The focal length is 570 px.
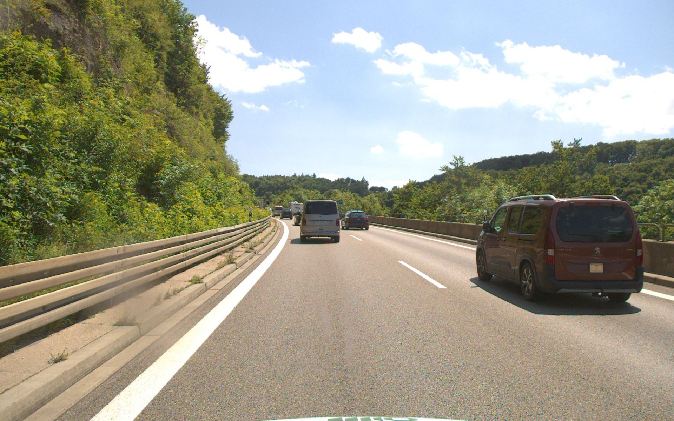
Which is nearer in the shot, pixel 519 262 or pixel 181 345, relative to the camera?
pixel 181 345

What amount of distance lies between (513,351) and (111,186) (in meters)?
9.74

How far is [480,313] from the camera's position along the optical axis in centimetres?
857

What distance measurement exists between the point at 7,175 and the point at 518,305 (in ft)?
26.6

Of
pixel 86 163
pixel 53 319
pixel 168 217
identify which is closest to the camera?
pixel 53 319

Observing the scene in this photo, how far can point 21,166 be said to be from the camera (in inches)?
374

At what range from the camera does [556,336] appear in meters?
7.05

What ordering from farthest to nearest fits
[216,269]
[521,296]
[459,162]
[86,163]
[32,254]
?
1. [459,162]
2. [216,269]
3. [86,163]
4. [521,296]
5. [32,254]

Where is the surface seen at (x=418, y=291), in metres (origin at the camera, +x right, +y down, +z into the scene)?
(1.47, 1.54, 10.88)

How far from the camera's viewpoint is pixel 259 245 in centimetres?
2213

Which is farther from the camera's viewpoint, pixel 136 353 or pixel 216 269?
pixel 216 269

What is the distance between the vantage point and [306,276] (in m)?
13.0

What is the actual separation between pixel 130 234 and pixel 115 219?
1.09 m

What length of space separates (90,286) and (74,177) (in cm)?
500

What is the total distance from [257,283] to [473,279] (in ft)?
16.1

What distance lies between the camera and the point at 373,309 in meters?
8.65

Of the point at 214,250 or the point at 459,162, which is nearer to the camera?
the point at 214,250

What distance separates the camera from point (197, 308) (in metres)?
8.81

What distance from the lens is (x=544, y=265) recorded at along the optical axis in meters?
9.42

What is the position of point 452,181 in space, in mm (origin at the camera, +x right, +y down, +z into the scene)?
(11811, -2643, 60989)

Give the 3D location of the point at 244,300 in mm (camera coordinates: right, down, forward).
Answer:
(-1643, 1501, 9540)

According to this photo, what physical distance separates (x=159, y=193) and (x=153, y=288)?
27.7 ft

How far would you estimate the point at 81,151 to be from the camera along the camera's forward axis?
12.1 meters
